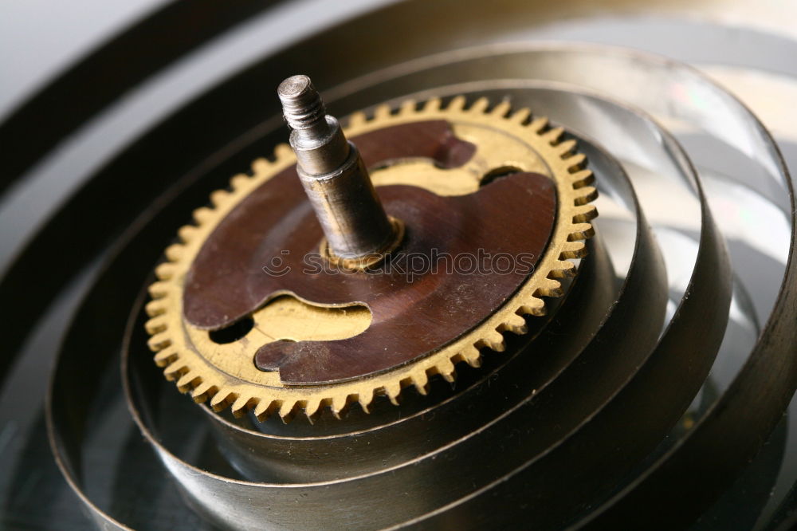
For my lab report, what is the width of the metal shaft?
Answer:
Approx. 0.4 cm
Depth of the metal shaft from the viewer?
Answer:
Approx. 9.6 cm
Compute the real length of the brass cogwheel.
Answer:
Approx. 3.5 cm
Can you tell how far the brass cogwheel is from the camera?
Answer:
Approx. 10.8 cm
